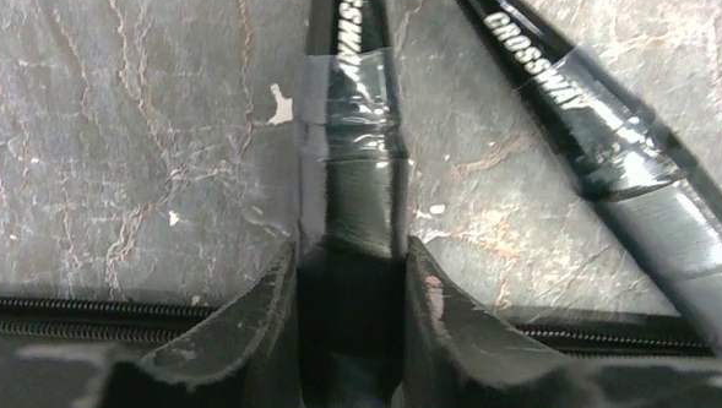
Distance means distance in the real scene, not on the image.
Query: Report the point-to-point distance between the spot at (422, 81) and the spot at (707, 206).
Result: 7.3 centimetres.
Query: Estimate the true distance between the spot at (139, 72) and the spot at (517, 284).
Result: 12.3 centimetres.
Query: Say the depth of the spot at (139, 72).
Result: 14.4 centimetres.
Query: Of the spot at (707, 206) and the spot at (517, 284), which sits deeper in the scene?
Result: The spot at (517, 284).
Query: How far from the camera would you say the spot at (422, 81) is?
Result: 14.1 centimetres.
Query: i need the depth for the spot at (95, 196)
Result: 15.5 centimetres.
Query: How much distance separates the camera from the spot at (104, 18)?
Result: 14.1 centimetres.
